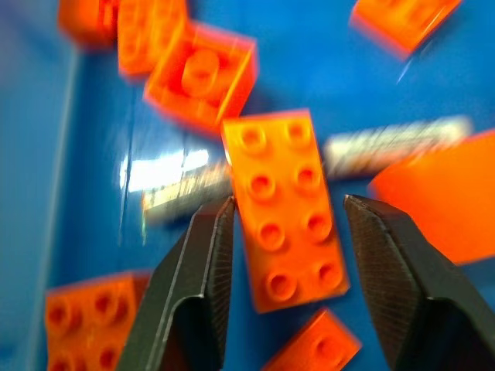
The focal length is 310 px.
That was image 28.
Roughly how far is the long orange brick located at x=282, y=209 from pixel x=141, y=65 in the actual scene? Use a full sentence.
As the crow flies, the long orange brick located at x=282, y=209 to pixel x=141, y=65 is 8.8 centimeters.

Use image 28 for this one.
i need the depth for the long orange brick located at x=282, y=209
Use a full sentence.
Measured from the camera, the long orange brick located at x=282, y=209 is 9.9 centimeters away.

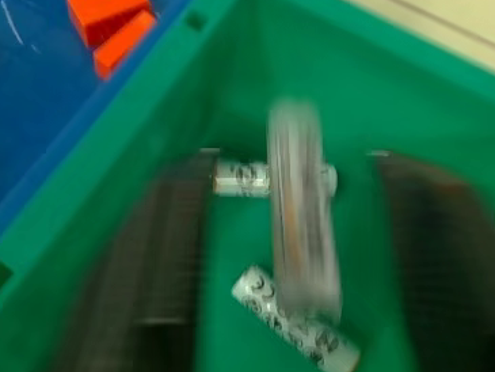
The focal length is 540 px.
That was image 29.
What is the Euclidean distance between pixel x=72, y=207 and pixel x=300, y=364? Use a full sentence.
As the crow flies, pixel x=72, y=207 to pixel x=300, y=364 is 10.2 centimeters.

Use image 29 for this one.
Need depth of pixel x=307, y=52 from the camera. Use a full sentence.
The scene depth at pixel x=307, y=52 is 18.2 centimeters.

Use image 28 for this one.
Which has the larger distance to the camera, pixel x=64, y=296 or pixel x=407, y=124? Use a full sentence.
Of pixel x=64, y=296 and pixel x=407, y=124, the one farther from the camera is pixel x=407, y=124.

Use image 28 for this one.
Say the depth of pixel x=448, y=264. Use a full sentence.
Seen from the camera, pixel x=448, y=264 lies at a depth of 6.3 centimeters.

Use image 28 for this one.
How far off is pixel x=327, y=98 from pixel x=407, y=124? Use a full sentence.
The distance of pixel x=407, y=124 from pixel x=327, y=98 is about 3.5 centimeters.

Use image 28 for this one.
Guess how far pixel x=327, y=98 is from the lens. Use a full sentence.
The range from the camera to pixel x=327, y=98 is 13.4 centimeters.

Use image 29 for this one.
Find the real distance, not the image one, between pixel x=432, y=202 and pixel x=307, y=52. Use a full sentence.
The distance separating pixel x=432, y=202 and pixel x=307, y=52 is roughly 11.3 centimeters.

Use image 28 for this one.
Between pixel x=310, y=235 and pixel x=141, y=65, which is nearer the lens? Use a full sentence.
From the camera's viewpoint, the closer of pixel x=141, y=65 and pixel x=310, y=235 is pixel x=310, y=235.

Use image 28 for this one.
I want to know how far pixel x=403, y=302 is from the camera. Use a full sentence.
The image puts pixel x=403, y=302 at a depth of 6.6 centimeters.

